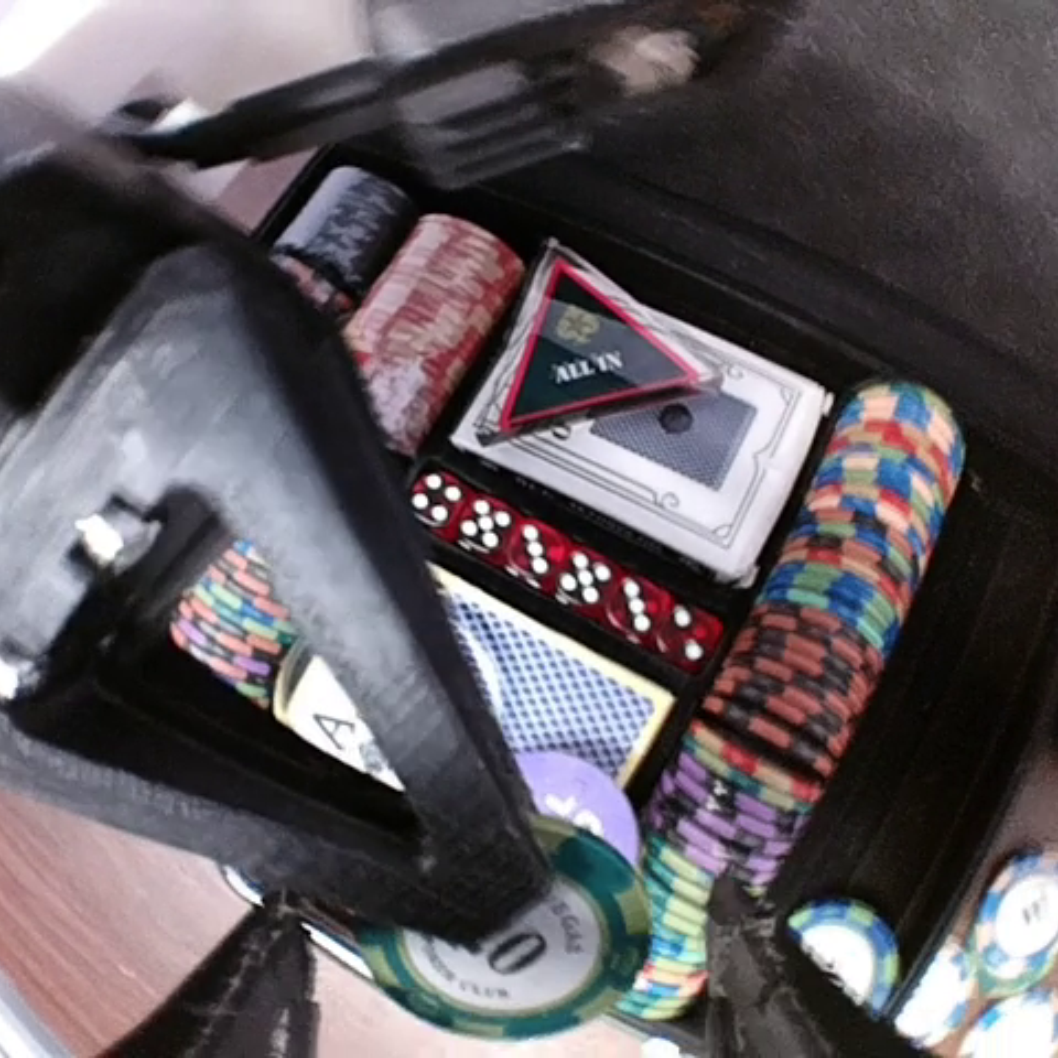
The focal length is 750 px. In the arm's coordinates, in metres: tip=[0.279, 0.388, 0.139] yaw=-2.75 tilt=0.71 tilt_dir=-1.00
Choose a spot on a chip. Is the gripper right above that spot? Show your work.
Chip: at (565, 959)
Spot straight below the gripper: (508, 924)
Error right in the image ≈ 0.008 m
Error up in the image ≈ -0.004 m
Image right, in the arm's axes = (cos(yaw), sin(yaw)) = (cos(-2.75), sin(-2.75)) = (-0.924, -0.382)
Image up, in the arm's axes = (-sin(yaw), cos(yaw)) = (0.382, -0.924)
Move = error right · image right + error up · image up = 0.008 · (-0.924, -0.382) + (-0.004) · (0.382, -0.924) = (-0.009, 0.001) m
New position = tip + move = (0.279, 0.388) + (-0.009, 0.001) = (0.270, 0.389) m
Distance to move = √((-0.009)² + 0.001²) = 0.009 m
Lined up (within 0.02 m)? 0.009 < 0.02, so yes
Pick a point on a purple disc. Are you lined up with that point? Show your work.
Purple disc: at (576, 792)
Spot straight below the gripper: (508, 924)
Error right in the image ≈ 0.004 m
Error up in the image ≈ 0.012 m
Image right, in the arm's axes = (cos(yaw), sin(yaw)) = (cos(-2.75), sin(-2.75)) = (-0.924, -0.382)
Image up, in the arm's axes = (-sin(yaw), cos(yaw)) = (0.382, -0.924)
Move = error right · image right + error up · image up = 0.004 · (-0.924, -0.382) + 0.012 · (0.382, -0.924) = (0.001, -0.013) m
New position = tip + move = (0.279, 0.388) + (0.001, -0.013) = (0.280, 0.375) m
Distance to move = √(0.001² + (-0.013)²) = 0.013 m
Lined up (within 0.02 m)? 0.013 < 0.02, so yes
